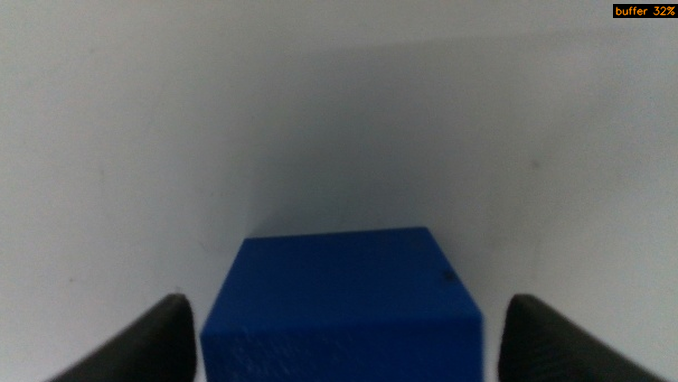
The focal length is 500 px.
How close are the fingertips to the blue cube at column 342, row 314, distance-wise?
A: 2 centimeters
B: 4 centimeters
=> A
